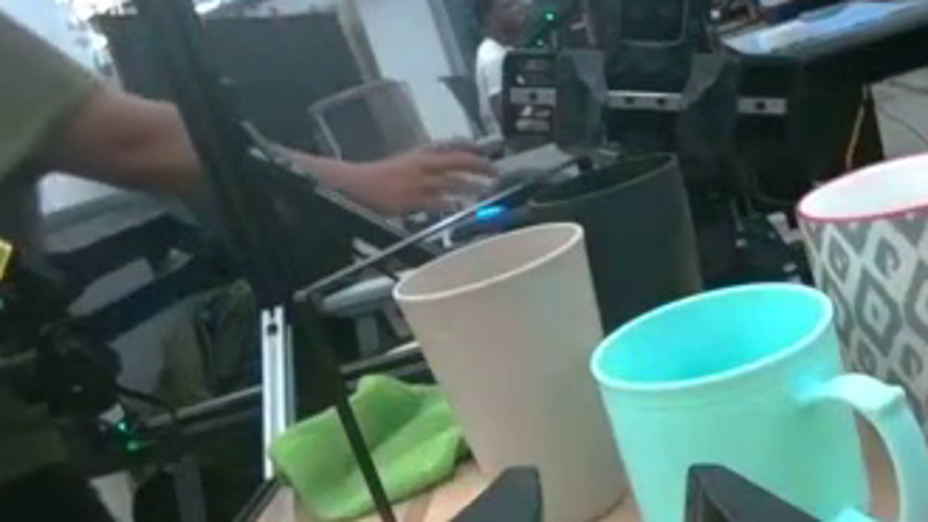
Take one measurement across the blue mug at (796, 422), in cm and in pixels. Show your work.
True size ≈ 9.6 cm
Endpoints: (629, 479), (902, 386)
Apparent size = √((902 − 629)² + (479 − 386)²) = 288 px
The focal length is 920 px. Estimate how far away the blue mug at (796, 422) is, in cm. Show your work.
Distance from the camera = focal length × true size / apparent size = 920 × 9.6 / 288 = 30.7 cm
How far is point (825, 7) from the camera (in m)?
1.326
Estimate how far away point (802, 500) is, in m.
0.300
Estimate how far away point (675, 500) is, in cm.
31.0
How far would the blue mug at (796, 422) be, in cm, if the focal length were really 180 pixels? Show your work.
Distance from the camera = focal length × true size / apparent size = 180 × 9.6 / 288 = 6.0 cm
